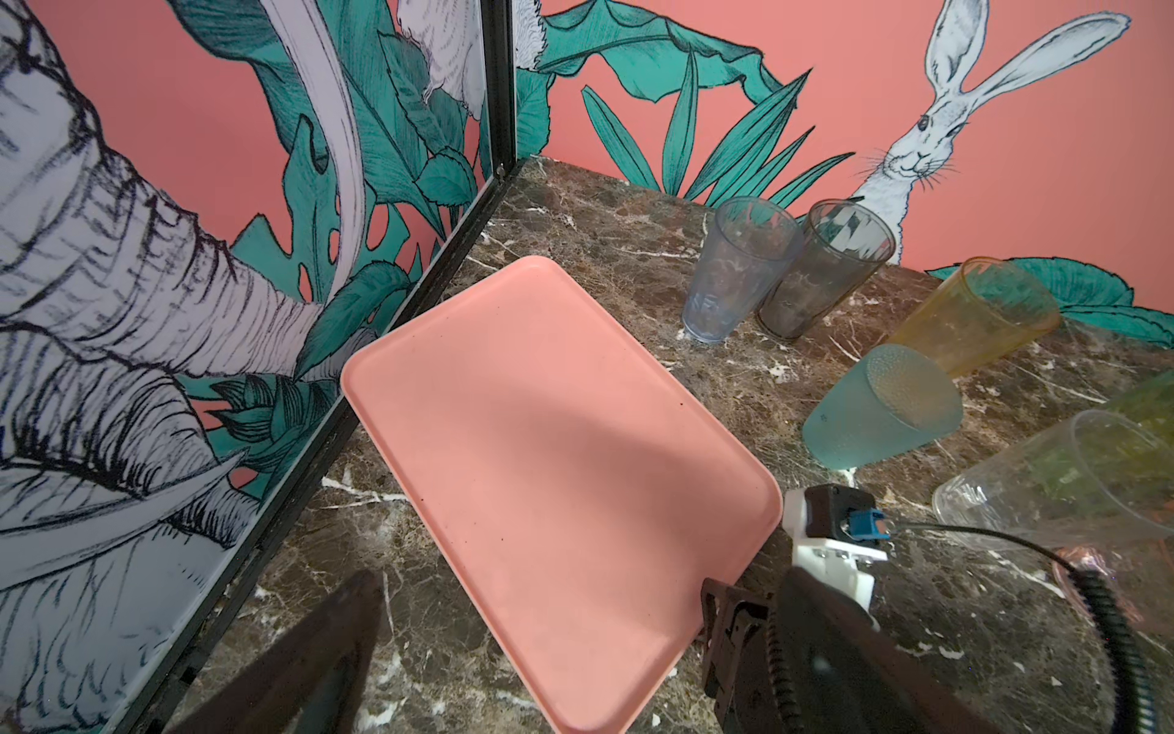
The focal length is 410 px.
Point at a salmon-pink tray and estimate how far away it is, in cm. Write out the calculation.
Pixel: (589, 495)
Opposite edges: (466, 290), (688, 644)
Size in the image = √((688 - 466)² + (644 - 290)²) = 418 px
True size ≈ 38.9 cm
Distance from the camera = focal length × true size / size in the image = 410 × 38.9 / 418 = 38.2 cm
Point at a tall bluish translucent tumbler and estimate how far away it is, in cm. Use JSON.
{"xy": [894, 404], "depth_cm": 33.0}
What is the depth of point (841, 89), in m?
0.478
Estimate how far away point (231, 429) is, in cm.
32.9
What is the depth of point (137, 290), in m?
0.236
